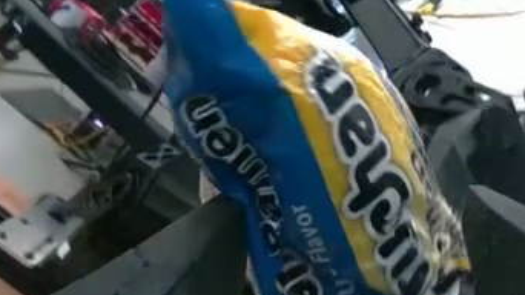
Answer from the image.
Relative to my fingers, the blue-and-yellow Maruchan packet near [293, 116] is on my left.
In the gripper's camera frame, the direction toward the blue-and-yellow Maruchan packet near [293, 116] is up.
